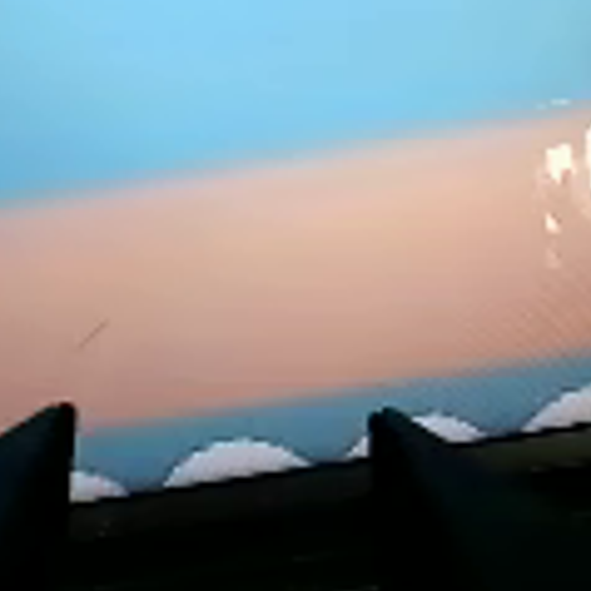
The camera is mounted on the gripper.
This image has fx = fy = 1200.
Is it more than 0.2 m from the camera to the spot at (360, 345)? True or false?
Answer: True
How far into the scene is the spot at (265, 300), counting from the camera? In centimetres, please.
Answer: ~33.9 cm
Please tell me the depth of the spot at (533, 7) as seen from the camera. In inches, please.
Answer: ~12.2 in
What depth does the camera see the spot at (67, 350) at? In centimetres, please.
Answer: ~33.9 cm
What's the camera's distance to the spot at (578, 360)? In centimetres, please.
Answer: ~35.6 cm
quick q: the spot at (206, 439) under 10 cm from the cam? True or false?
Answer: False
